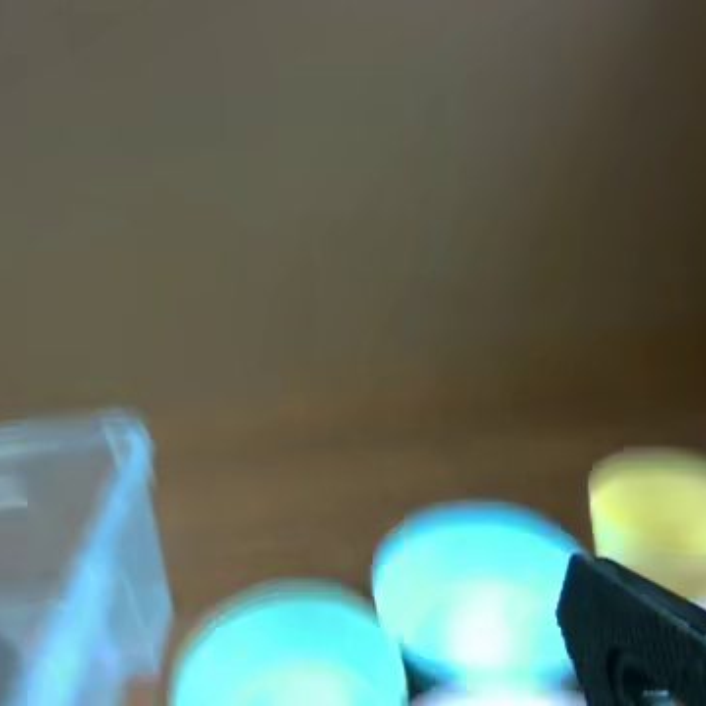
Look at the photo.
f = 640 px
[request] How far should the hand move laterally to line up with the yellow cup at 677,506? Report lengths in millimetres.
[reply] right by 230
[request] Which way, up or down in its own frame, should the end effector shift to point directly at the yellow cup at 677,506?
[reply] down
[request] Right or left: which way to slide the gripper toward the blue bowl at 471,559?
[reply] right
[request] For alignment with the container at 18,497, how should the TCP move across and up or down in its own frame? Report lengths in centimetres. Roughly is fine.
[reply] left by 17, then down by 19
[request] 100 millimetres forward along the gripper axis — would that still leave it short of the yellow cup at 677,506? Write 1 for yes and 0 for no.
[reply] 1
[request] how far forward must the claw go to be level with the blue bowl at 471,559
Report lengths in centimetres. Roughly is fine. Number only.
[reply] 24
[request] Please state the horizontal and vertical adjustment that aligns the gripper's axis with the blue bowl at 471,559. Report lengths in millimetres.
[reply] right by 125, then down by 219
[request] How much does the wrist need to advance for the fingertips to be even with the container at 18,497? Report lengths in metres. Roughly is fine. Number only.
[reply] 0.27
